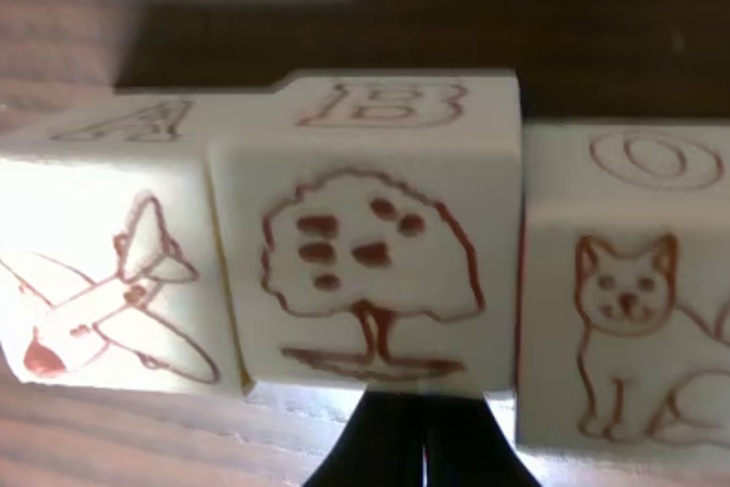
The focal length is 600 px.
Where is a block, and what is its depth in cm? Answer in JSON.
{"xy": [697, 241], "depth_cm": 5.1}
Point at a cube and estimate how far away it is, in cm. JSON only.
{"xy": [79, 192], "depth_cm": 5.9}
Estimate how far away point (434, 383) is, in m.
0.061
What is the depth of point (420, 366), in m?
0.061
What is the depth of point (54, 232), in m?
0.061
